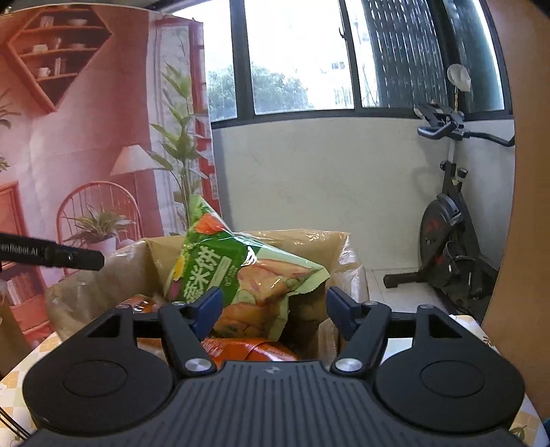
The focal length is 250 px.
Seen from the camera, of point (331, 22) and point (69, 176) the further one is point (331, 22).
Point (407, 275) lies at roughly 1.4m from the camera.
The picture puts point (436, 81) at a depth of 1.3m.
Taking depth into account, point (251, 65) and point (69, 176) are 1.3m apart.
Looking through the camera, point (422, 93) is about 1.4m away.
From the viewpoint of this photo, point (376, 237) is 1.6m away.
